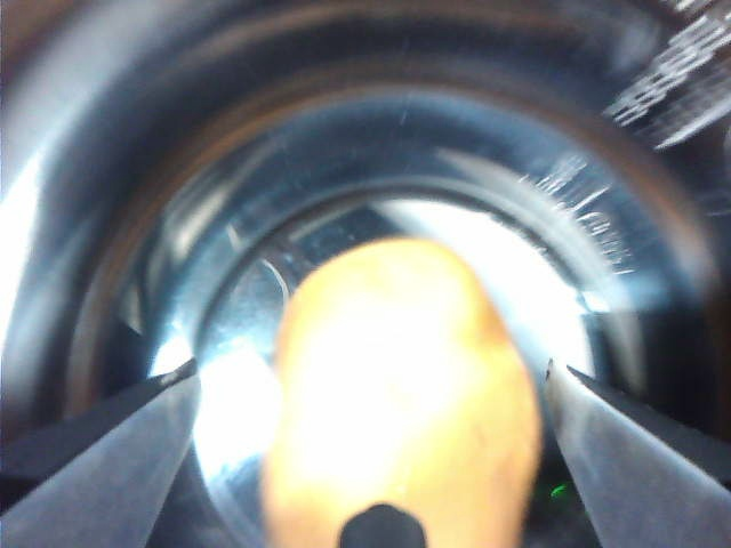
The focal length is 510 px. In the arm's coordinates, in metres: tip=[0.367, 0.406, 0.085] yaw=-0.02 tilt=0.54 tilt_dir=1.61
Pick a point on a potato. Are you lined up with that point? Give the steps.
Potato: at (399, 387)
Going straight down, the gripper lands at: (374, 371)
Error right in the picture ≈ 0.006 m
Error up in the picture ≈ -0.003 m
Picture right, in the arm's axes = (cos(yaw), sin(yaw)) = (cos(-0.02), sin(-0.02)) = (1.000, -0.020)
Picture up, in the arm's axes = (-sin(yaw), cos(yaw)) = (0.020, 1.000)
Move = error right × picture right + error up × picture up = 0.006 × (1.000, -0.020) + (-0.003) × (0.020, 1.000) = (0.006, -0.003) m
Goal = tip + move = (0.367, 0.406) + (0.006, -0.003) = (0.373, 0.403) m
Distance to move = √(0.006² + (-0.003)²) = 0.007 m
Lined up (within 0.02 m)? 0.007 < 0.02, so yes
